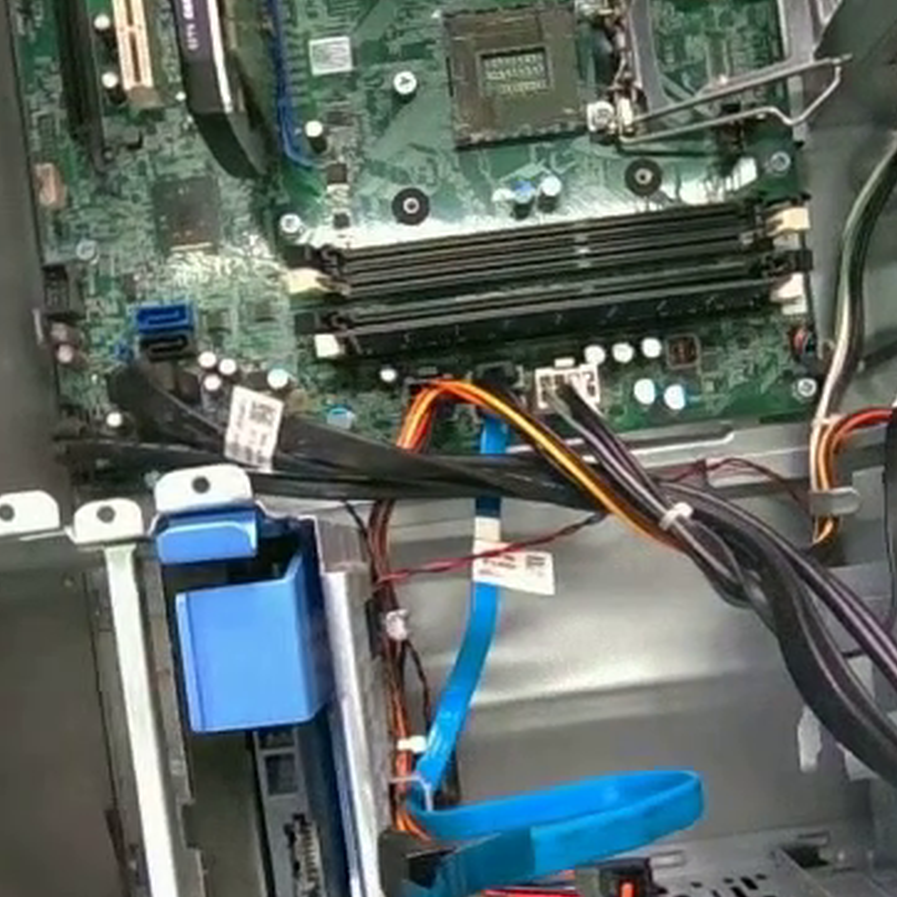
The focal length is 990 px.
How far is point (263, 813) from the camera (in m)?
0.186
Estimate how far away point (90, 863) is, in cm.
29.5
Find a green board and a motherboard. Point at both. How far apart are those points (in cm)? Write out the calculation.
Green board: at (154, 226), depth ≈ 31.4 cm
Motherboard: at (325, 194), depth ≈ 31.4 cm
Gap in the image plane ≈ 5.6 cm
Depth gap = 31.4 - 31.4 = 0.0 cm
Total distance = √(gap in the image plane² + depth gap²) = √(5.6² + 0.0²) = 5.6 cm
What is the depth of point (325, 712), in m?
0.192
